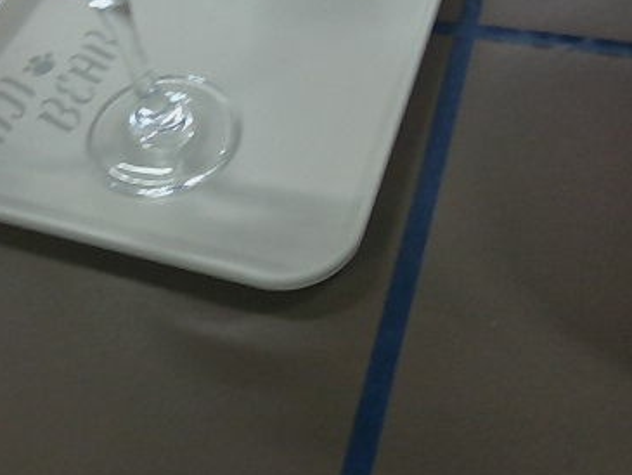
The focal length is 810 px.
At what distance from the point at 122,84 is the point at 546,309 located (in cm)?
22.3

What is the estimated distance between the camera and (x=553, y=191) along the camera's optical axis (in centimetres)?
33.1

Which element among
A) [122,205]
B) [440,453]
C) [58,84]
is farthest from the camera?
[58,84]

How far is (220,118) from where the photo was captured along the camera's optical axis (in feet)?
1.21

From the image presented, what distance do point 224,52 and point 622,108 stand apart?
18.4cm

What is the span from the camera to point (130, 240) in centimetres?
33.7

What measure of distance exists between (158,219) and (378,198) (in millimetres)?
94

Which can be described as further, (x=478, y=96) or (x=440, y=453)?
(x=478, y=96)

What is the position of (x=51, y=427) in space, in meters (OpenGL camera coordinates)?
(-0.098, -0.070, -0.297)

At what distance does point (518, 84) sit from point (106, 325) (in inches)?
8.17

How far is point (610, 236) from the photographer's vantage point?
12.52 inches

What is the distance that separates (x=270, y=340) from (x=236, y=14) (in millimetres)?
183

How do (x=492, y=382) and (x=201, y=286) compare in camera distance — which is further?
(x=201, y=286)

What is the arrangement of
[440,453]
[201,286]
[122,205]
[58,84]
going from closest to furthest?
1. [440,453]
2. [201,286]
3. [122,205]
4. [58,84]

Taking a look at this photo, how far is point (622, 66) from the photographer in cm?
36.4

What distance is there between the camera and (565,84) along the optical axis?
361 mm

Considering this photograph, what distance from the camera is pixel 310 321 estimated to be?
31.0cm

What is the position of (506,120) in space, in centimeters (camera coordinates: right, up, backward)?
(8.3, 5.1, -35.4)

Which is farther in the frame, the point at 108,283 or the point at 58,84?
the point at 58,84

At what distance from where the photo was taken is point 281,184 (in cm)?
34.6

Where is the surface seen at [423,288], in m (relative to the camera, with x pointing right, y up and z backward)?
(0.041, -0.020, -0.313)

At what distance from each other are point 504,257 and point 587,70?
0.11 m

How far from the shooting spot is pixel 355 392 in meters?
0.29
